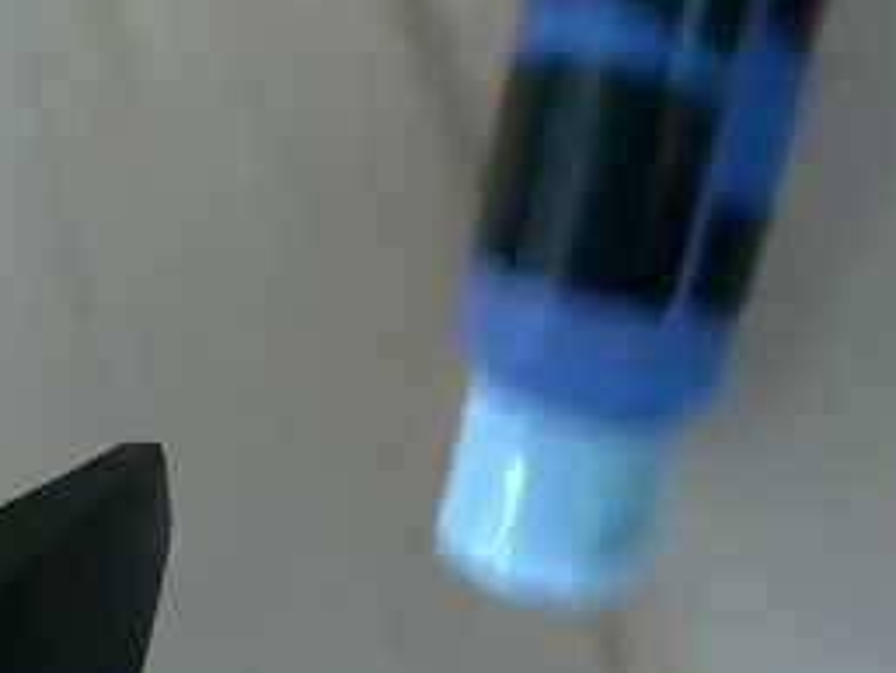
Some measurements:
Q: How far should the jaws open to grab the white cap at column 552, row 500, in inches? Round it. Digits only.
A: 1
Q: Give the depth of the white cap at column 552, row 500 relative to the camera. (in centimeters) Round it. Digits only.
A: 13
